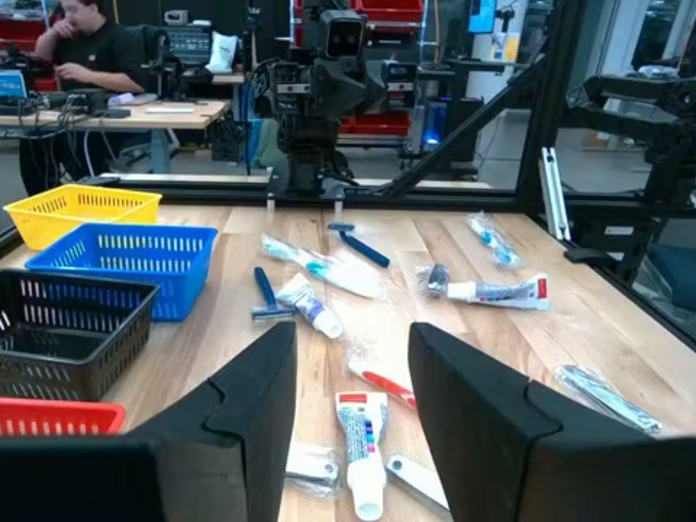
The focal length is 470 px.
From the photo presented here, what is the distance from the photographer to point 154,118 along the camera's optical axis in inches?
79.64

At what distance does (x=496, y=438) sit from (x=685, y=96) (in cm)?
87.8

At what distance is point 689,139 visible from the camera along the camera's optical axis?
2.420 ft

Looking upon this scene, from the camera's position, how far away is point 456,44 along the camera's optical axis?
12.345 feet

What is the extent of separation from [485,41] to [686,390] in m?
3.857

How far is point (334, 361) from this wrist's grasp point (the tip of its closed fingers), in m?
0.298

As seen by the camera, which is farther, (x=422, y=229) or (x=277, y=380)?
(x=422, y=229)

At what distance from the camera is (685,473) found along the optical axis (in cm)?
3.8

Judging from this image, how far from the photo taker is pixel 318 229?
26.56 inches

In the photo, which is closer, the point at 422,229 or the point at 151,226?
the point at 151,226

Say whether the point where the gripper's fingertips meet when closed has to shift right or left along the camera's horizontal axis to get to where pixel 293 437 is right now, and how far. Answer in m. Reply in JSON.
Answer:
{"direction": "left", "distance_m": 0.040}

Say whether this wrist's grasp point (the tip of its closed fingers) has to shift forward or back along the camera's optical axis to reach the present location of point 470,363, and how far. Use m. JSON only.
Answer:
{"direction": "back", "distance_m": 0.027}

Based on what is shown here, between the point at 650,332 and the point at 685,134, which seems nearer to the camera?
the point at 650,332

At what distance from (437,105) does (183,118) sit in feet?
7.631

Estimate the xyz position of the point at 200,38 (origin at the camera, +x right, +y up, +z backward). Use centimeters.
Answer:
(-109.8, 165.5, -341.6)

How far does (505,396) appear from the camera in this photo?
7.0cm

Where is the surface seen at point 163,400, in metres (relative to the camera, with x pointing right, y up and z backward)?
(-0.139, -0.105, -0.340)

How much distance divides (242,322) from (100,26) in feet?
8.490

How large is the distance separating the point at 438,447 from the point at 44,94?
2.620m

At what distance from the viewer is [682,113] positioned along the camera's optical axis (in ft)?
2.458

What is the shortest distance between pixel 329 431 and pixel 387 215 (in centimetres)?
46.4

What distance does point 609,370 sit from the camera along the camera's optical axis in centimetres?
41.6

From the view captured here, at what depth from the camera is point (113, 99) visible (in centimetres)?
224.7

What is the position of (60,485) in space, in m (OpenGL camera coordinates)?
(-0.022, -0.017, -0.033)

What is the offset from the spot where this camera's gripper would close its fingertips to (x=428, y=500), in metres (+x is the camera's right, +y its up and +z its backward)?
(0.046, -0.124, -0.173)

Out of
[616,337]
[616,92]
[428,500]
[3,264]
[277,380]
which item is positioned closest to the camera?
[277,380]

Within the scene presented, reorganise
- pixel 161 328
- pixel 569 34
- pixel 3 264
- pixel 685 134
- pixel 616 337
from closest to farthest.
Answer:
pixel 161 328 → pixel 616 337 → pixel 3 264 → pixel 569 34 → pixel 685 134
